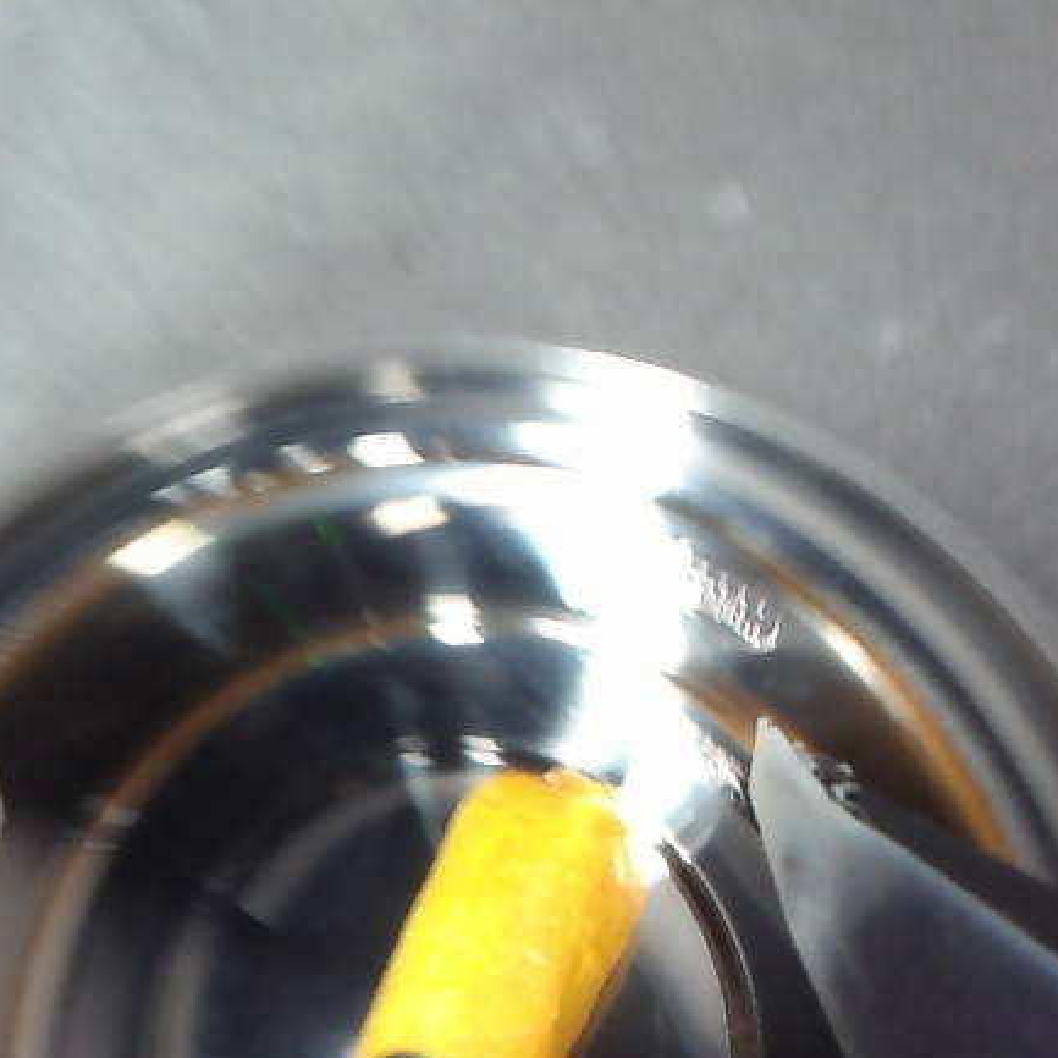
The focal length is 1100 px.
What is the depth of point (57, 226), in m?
0.47
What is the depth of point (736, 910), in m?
0.23
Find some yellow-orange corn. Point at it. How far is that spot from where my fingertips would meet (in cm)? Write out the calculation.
Where the fingertips would meet: pixel (385, 773), depth: about 13.4 cm
Yellow-orange corn: pixel (511, 932), depth: about 20.9 cm
Forward = object depth - fingertip depth = 20.9 - 13.4 = 7.5 cm
Right of the fingertips: about 2.4 cm
Down from the fingertips: about 4.5 cm
Total distance = sqrt(forward^2 + right^2 + down^2) = sqrt(7.5^2 + 2.4^2 + 4.5^2) = 9.1 cm
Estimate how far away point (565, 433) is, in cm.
20.5
